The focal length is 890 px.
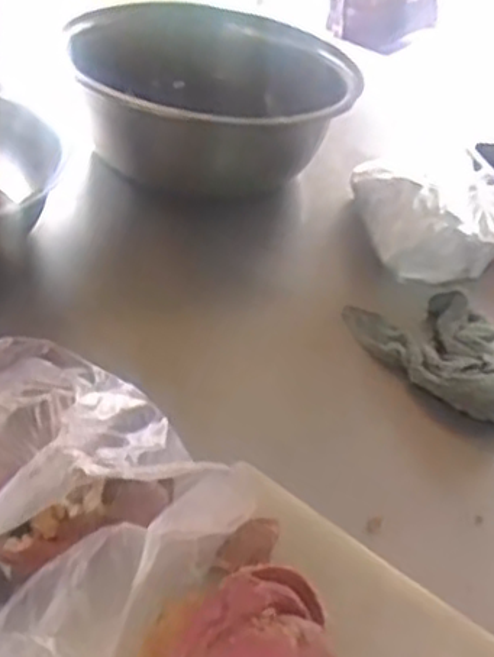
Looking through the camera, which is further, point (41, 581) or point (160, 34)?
point (160, 34)

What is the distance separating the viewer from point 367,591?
2.186 ft

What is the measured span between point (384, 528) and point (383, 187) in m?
0.50

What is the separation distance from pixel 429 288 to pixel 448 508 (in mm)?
366

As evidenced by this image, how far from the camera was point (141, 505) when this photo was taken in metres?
0.65

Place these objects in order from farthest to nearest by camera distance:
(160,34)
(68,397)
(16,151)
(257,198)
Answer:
(160,34), (257,198), (16,151), (68,397)

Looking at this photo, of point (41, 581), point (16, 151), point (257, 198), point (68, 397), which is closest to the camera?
point (41, 581)

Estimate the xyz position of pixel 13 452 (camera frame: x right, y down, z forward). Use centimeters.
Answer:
(-15.5, 8.2, 58.1)

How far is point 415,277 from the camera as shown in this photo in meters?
1.08

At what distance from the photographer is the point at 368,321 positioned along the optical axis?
0.97 metres

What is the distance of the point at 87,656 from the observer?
0.45m

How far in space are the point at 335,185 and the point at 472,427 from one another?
529 mm

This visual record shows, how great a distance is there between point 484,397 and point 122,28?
2.582 ft

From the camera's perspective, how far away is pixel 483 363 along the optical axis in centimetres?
90.3

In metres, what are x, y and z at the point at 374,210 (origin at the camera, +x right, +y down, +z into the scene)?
(0.154, -0.143, 1.078)

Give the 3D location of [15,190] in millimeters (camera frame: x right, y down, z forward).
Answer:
(-294, -175, 1117)

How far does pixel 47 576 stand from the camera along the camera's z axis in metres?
0.52

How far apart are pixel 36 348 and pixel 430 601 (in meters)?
0.37

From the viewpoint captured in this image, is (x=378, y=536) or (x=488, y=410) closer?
(x=378, y=536)

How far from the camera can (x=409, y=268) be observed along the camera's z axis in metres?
1.07

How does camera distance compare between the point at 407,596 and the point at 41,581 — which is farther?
the point at 407,596

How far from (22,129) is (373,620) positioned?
0.72 meters

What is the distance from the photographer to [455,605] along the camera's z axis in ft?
2.29
